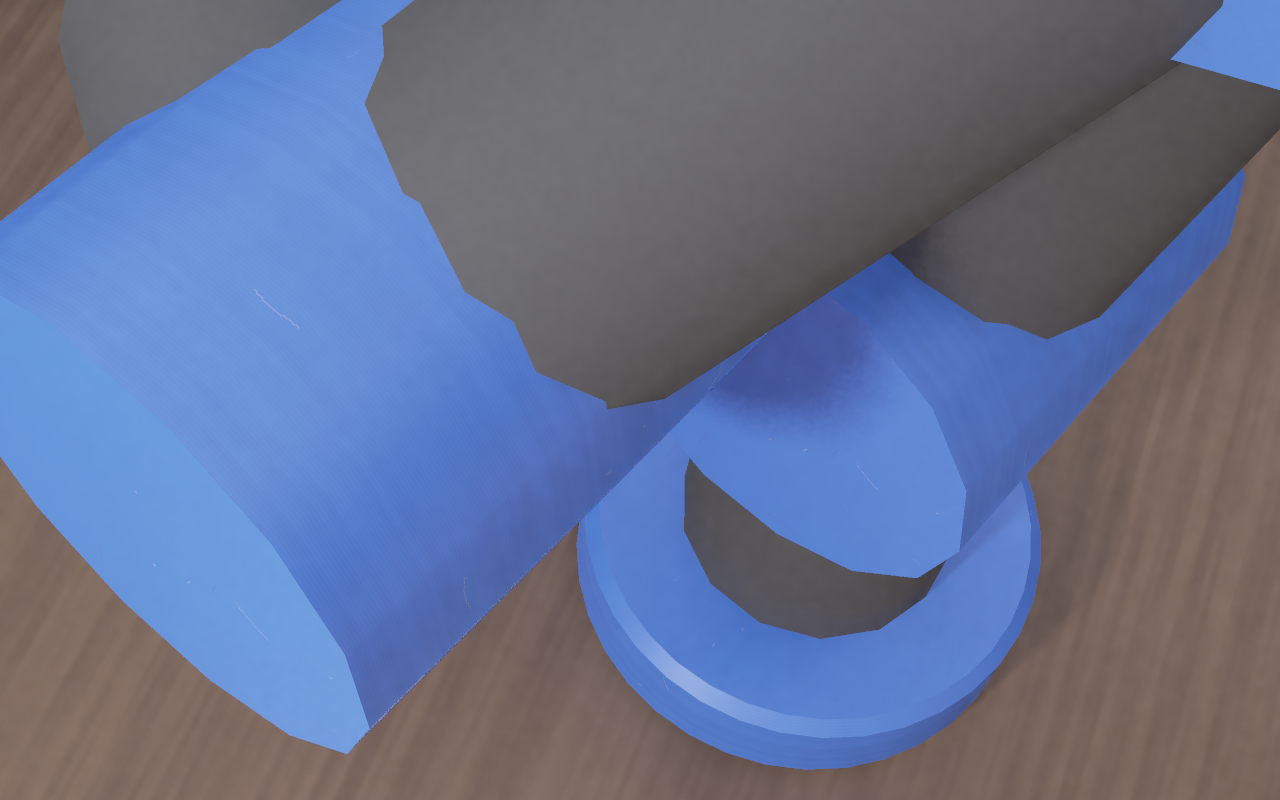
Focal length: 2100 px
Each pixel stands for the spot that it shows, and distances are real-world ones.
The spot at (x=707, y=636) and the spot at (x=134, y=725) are 17 cm apart.
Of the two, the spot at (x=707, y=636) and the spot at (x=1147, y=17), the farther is the spot at (x=707, y=636).
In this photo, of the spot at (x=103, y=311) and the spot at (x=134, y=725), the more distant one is the spot at (x=134, y=725).
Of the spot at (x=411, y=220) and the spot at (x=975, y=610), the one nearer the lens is the spot at (x=411, y=220).
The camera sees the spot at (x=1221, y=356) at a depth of 71 cm.
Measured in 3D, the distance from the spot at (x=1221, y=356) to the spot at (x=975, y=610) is 16 cm.
